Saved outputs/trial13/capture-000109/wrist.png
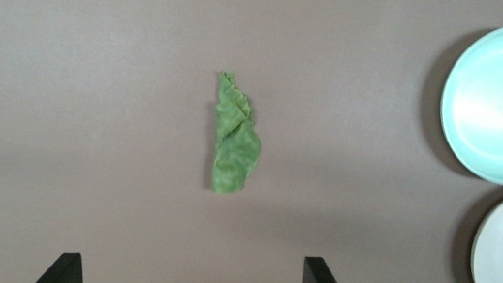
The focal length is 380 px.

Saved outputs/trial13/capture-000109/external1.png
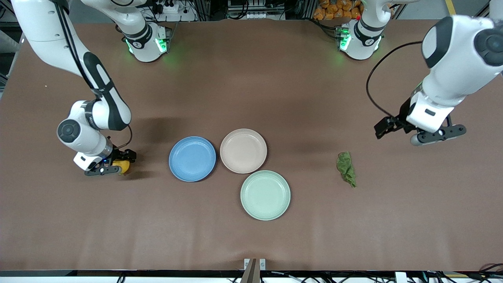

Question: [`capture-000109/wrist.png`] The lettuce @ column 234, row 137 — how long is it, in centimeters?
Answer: 12.7

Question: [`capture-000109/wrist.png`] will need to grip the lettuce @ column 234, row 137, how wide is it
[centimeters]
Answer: 5.4

